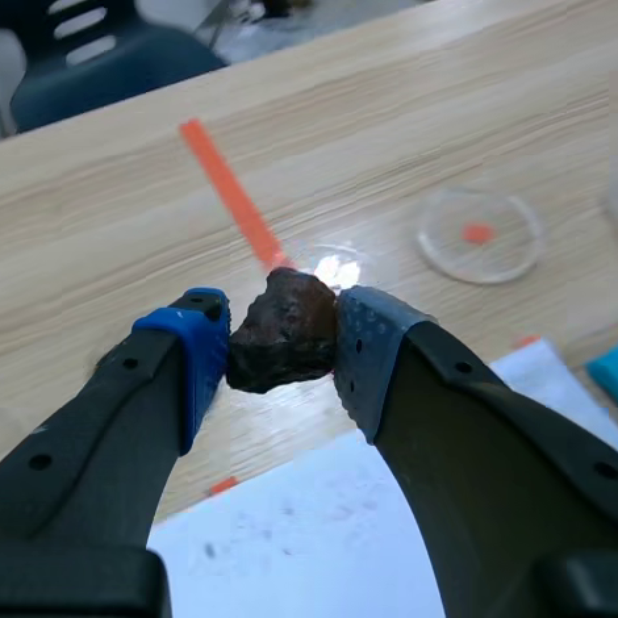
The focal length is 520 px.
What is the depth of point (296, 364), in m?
0.138
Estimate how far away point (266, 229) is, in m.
0.407
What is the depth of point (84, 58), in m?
1.098
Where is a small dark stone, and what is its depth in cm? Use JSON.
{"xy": [284, 342], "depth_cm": 13.4}
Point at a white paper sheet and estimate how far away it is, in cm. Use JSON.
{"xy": [316, 538], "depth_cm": 28.3}
